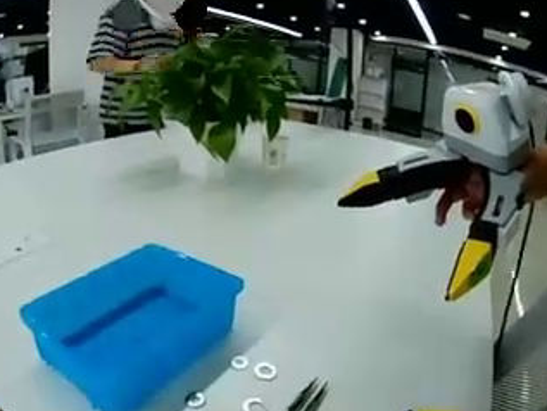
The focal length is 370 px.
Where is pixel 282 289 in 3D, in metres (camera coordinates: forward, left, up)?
(0.413, -0.011, -0.095)

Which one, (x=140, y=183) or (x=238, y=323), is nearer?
(x=238, y=323)

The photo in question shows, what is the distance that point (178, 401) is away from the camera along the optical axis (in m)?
0.243

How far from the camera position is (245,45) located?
0.732 metres

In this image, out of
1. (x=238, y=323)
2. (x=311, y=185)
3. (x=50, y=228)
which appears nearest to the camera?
(x=238, y=323)

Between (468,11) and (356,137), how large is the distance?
4359 millimetres

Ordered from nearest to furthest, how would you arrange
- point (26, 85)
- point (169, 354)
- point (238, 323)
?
point (169, 354)
point (238, 323)
point (26, 85)

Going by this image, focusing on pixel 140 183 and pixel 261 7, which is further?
pixel 261 7

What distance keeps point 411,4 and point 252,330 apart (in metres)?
5.556

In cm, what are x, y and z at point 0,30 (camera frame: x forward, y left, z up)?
(396.3, 392.1, 290.3)

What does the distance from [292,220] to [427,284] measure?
252 millimetres

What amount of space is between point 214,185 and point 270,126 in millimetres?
173

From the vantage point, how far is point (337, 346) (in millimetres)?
330

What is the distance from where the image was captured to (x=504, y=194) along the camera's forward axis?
258 mm

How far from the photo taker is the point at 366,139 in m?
1.698

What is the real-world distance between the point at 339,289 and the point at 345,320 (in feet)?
0.203

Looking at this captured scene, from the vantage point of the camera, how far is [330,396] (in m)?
0.268

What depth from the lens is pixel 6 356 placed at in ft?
0.789

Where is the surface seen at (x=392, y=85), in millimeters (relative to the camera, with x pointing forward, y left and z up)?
(5852, -2098, 2076)

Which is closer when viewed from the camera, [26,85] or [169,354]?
[169,354]

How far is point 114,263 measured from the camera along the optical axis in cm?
32.3

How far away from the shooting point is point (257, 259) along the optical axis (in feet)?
1.560

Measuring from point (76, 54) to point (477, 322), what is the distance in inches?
146.98
